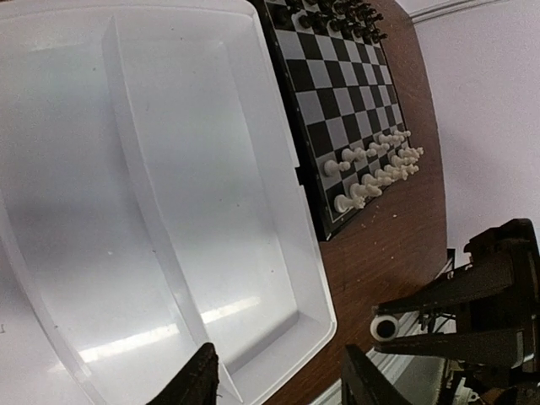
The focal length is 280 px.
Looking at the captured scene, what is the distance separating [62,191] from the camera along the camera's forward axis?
12.6 centimetres

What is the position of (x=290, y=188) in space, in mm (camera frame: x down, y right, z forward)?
(-16, 9, 208)

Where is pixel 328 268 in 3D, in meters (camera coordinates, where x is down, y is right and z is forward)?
(0.061, 0.053, 0.291)

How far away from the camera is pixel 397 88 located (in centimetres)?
46.4

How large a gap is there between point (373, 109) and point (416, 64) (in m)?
0.39

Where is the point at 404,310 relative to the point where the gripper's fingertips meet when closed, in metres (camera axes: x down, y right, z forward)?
(-0.002, 0.064, 0.038)

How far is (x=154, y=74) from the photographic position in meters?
0.16

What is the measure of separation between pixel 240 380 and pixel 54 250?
15.9cm

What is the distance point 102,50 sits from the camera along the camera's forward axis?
0.14m

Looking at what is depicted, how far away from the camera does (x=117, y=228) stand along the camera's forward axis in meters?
0.15

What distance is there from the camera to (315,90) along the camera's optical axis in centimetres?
26.1

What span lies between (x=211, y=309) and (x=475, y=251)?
19.3 cm

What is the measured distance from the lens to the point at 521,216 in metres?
0.56

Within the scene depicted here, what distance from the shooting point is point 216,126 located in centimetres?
19.8

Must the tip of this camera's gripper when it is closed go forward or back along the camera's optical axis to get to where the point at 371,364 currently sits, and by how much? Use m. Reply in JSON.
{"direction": "back", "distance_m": 0.017}

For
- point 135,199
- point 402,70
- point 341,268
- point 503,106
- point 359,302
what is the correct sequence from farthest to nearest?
point 503,106, point 402,70, point 359,302, point 341,268, point 135,199

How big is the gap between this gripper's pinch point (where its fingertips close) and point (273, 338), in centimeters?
15.0

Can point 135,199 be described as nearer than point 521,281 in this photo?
No

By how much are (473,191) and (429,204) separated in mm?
233

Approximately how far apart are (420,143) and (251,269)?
18.92 inches

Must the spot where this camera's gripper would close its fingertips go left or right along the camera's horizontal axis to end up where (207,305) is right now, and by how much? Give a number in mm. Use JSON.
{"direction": "left", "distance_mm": 51}

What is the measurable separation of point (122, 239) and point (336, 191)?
198mm

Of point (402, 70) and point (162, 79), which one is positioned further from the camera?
point (402, 70)

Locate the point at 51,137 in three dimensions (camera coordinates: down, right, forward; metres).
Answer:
(-0.041, -0.127, 0.120)

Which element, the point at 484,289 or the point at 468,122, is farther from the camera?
the point at 468,122

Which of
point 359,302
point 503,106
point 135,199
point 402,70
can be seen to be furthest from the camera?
point 503,106

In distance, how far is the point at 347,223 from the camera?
28.8 centimetres
